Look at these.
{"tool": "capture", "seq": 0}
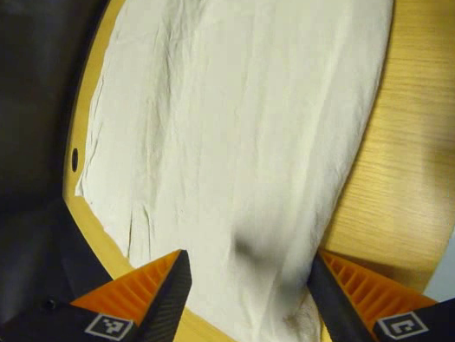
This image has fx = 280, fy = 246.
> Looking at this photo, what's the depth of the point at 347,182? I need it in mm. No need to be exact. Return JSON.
{"estimate_mm": 124}
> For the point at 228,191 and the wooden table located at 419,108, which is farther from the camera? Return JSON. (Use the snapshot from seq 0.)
{"estimate": "point at 228,191"}
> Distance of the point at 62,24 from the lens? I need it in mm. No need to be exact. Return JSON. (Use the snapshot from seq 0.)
{"estimate_mm": 449}
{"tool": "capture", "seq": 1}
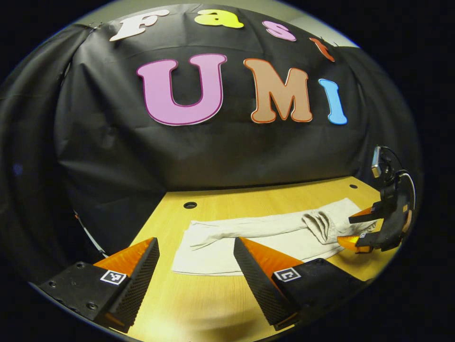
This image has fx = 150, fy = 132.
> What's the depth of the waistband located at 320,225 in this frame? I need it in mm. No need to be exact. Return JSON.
{"estimate_mm": 357}
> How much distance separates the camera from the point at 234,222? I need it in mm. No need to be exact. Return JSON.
{"estimate_mm": 433}
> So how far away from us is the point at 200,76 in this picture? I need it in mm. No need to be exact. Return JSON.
{"estimate_mm": 416}
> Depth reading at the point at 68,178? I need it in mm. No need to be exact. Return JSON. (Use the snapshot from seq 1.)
{"estimate_mm": 352}
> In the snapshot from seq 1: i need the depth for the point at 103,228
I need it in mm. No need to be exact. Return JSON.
{"estimate_mm": 495}
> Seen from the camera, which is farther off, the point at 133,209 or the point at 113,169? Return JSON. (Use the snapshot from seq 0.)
{"estimate": "point at 113,169"}
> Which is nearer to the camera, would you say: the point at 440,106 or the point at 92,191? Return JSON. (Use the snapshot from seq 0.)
{"estimate": "point at 440,106"}
